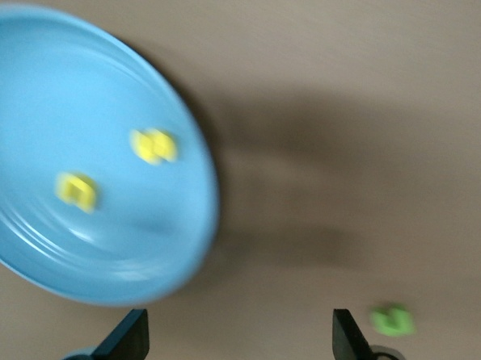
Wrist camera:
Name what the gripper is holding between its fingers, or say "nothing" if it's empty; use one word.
Nothing

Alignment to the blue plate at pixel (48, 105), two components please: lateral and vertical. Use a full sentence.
Before approaching the blue plate at pixel (48, 105), the arm must first move 129 millimeters left and 119 millimeters up.

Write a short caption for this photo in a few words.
Yellow pieces on a blue plate

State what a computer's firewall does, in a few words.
Filters network traffic

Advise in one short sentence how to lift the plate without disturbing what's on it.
Grip it by the rim and keep it level so the small yellow pieces don't slide off.

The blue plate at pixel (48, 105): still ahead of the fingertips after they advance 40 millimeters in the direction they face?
yep

